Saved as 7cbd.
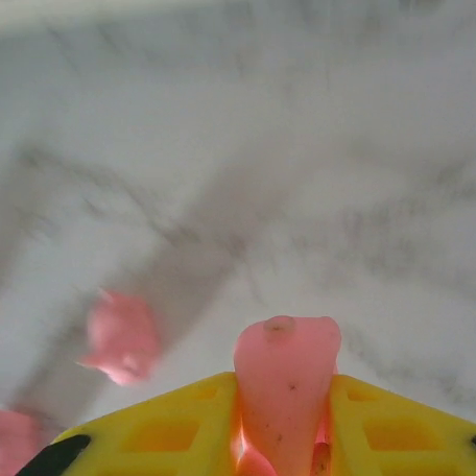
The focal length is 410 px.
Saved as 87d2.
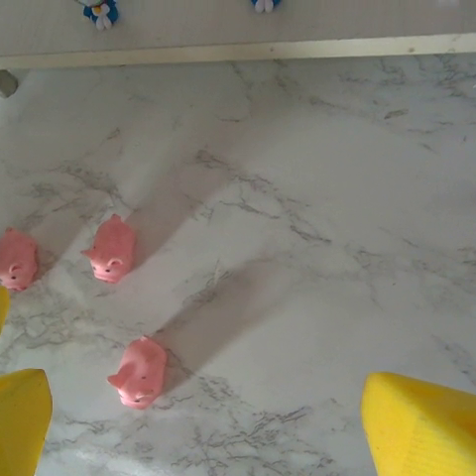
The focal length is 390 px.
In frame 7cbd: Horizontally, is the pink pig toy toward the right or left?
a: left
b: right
a
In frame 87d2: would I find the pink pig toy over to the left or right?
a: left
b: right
a
